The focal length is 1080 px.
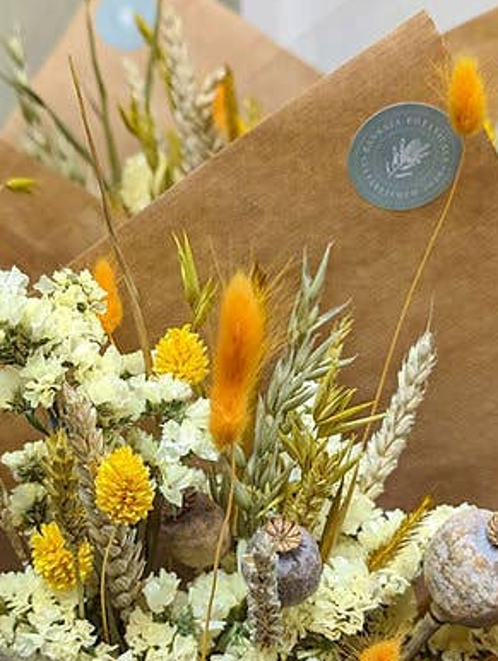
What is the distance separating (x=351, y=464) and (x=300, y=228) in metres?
0.14

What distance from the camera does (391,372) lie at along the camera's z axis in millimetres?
603

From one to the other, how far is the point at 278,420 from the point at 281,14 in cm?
73

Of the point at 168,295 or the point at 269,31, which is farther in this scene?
the point at 269,31

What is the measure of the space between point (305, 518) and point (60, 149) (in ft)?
1.34

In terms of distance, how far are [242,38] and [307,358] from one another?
19.2 inches

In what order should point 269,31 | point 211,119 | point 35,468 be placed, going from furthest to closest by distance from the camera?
point 269,31
point 211,119
point 35,468

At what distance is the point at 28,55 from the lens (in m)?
0.97

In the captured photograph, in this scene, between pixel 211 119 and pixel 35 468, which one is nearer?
pixel 35 468

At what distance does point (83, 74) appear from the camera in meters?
0.92

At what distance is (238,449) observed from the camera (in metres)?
0.48

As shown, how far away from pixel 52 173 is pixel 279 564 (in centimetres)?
37

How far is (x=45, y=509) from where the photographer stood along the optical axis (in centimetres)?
52

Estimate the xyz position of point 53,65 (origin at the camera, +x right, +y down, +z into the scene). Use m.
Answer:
(-0.16, -0.22, 0.91)

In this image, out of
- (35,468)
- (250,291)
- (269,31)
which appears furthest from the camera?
(269,31)

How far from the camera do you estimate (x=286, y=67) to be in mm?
863

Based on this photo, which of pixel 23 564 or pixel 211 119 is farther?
pixel 211 119

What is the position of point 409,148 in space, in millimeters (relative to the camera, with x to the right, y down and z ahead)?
(80, -90, 551)

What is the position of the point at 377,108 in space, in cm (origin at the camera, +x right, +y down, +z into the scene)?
(6, -11, 55)

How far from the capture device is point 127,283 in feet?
1.76

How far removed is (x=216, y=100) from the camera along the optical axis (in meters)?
0.79

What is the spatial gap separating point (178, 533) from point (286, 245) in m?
0.16

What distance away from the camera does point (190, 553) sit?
1.69 feet
